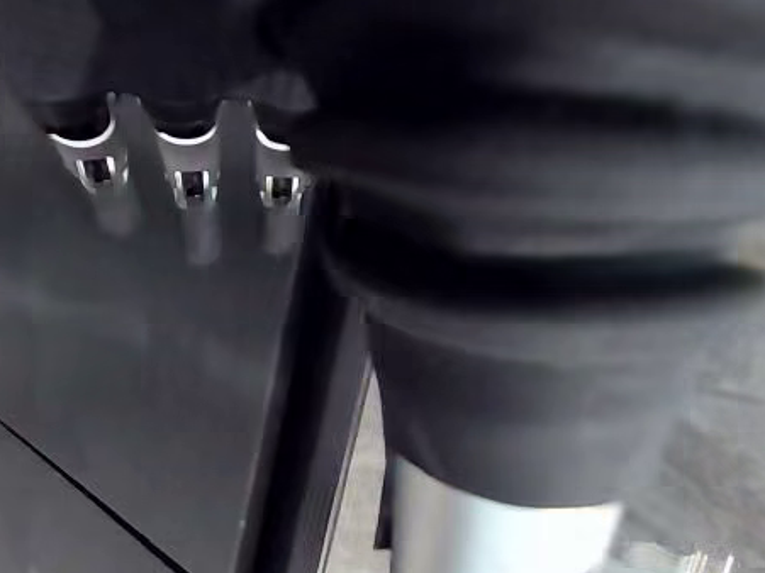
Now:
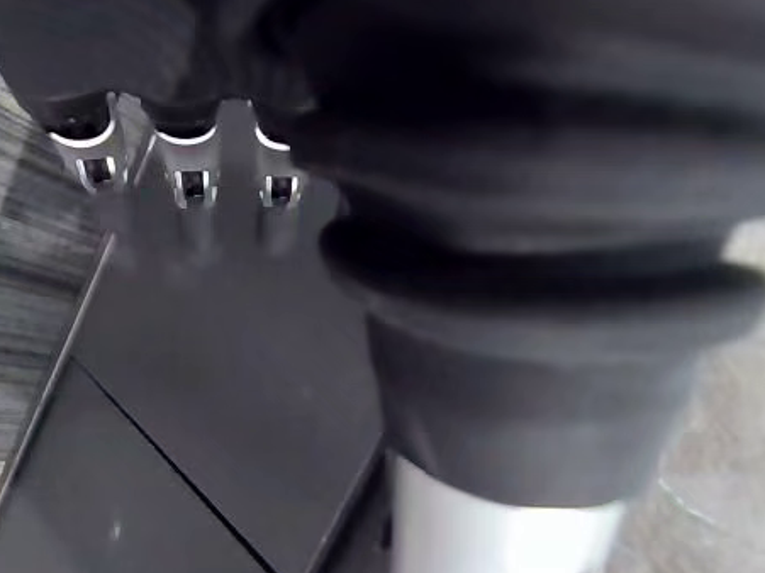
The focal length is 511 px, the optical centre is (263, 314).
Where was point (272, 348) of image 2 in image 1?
[142, 307]
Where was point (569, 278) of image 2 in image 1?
on the gripper
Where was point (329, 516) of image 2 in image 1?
[243, 496]
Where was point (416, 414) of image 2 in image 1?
on the gripper
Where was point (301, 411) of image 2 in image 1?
[187, 373]
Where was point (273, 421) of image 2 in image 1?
[161, 395]
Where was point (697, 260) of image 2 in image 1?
on the gripper
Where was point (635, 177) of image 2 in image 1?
on the gripper
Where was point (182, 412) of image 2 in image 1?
[69, 416]
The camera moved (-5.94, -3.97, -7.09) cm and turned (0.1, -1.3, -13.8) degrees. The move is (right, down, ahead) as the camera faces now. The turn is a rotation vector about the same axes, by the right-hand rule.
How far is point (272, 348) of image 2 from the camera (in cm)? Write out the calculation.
Same point in image 1: (142, 307)
Lens distortion: small
Corrected for the turn = (142, 307) rotated by (-0.1, 1.3, 13.8) degrees = (159, 281)
Shift in x = 159 − 272 = -113 px
Pixels from centre = 159 − 263 = -104 px
Depth = (focal length × move right − pixels from centre × move ahead) ÷ shift = (511 × (-5.94) − (-104) × (-7.09)) ÷ (-113) = (-3035.34 − 737.36) ÷ (-113) = -3772.7 ÷ (-113) = 33.4 cm
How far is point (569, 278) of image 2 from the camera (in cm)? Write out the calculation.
Same point in image 1: it moves with the camera, so can't triangulate
Depth ≈ 5.3 cm
